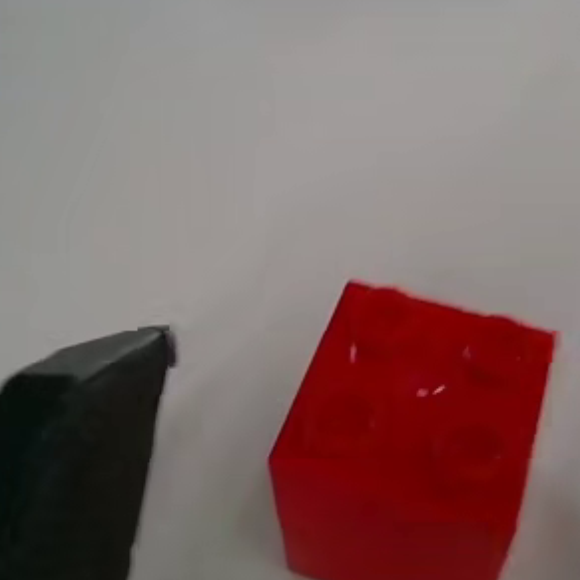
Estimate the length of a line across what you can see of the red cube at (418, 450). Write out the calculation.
True size ≈ 3.2 cm
Opposite edges: (291, 408), (523, 486)
Apparent size = √((523 - 291)² + (486 - 408)²) = 245 px
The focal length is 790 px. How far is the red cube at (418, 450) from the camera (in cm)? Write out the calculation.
Depth = focal length · true size / apparent size = 790 · 3.2 / 245 = 10.3 cm
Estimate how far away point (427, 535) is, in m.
0.101
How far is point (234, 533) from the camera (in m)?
0.127
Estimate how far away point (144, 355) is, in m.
0.092
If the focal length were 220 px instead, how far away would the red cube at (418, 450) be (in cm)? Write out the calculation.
Depth = focal length · true size / apparent size = 220 · 3.2 / 245 = 2.9 cm
